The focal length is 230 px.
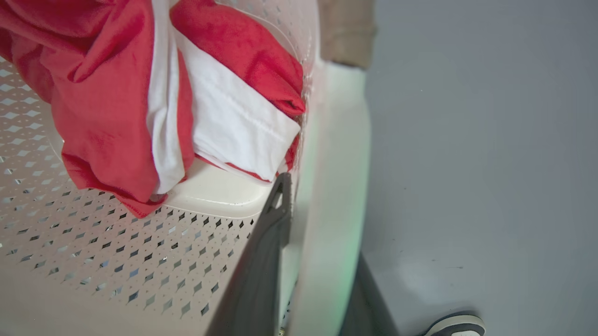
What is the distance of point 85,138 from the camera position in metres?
0.18

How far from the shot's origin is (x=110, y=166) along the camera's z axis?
0.608ft

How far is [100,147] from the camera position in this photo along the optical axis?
182 mm
